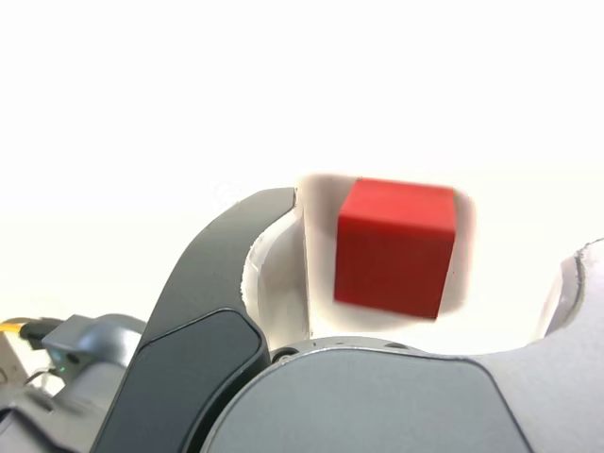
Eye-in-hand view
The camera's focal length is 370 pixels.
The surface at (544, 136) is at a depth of fourteen centimetres.
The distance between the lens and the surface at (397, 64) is fourteen centimetres.
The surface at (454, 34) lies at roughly thirteen centimetres from the camera.
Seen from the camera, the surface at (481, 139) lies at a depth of fifteen centimetres.
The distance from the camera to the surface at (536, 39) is thirteen centimetres.
